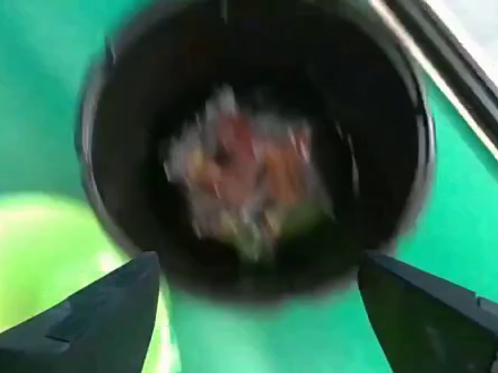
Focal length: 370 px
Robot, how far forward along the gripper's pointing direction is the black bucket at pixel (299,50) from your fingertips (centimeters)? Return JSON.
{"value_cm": 16.3}
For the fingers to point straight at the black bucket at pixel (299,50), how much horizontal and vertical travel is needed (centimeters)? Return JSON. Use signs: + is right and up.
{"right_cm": 3.5, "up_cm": 6.6}
